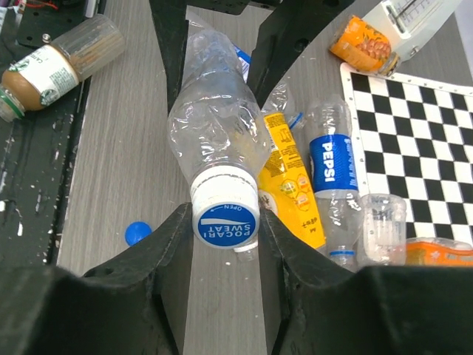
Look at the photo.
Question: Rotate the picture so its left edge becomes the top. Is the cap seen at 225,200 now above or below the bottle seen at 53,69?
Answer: below

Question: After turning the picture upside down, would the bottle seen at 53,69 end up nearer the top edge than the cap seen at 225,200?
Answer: no

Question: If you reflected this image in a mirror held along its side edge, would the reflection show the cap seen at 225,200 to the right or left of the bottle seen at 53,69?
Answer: left

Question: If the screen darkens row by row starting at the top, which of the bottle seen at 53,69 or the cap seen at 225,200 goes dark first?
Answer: the bottle

